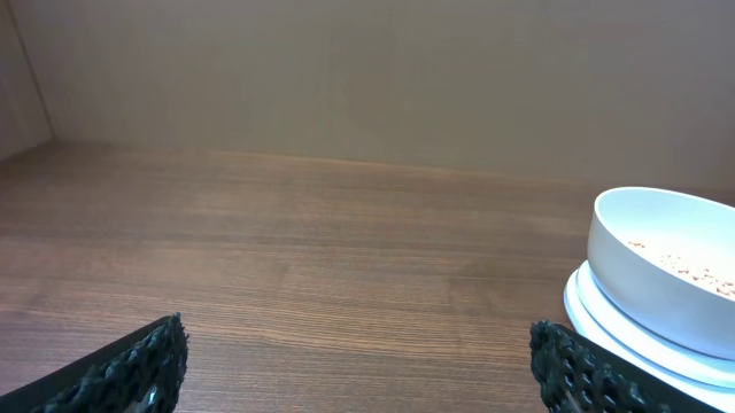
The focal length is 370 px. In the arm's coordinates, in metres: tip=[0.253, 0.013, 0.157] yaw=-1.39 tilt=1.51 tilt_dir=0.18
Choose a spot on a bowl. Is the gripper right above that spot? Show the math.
Bowl: pixel (670, 221)
Spot straight below the gripper: below the image
Gap right in the image ~ 0.295 m
Gap up in the image ~ 0.237 m
Image right, in the arm's axes = (cos(yaw), sin(yaw)) = (cos(-1.39), sin(-1.39)) = (0.180, -0.984)
Image up, in the arm's axes = (-sin(yaw), cos(yaw)) = (0.984, 0.180)
Move = gap right * image right + gap up * image up = 0.295 * (0.180, -0.984) + 0.237 * (0.984, 0.180) = (0.286, -0.248) m
Goal = tip + move = (0.253, 0.013) + (0.286, -0.248) = (0.539, -0.235) m
Length of the move = sqrt(0.286**2 + (-0.248)**2) = 0.379 m
Lined up (within 0.02 m)? 0.379 >= 0.02, so no
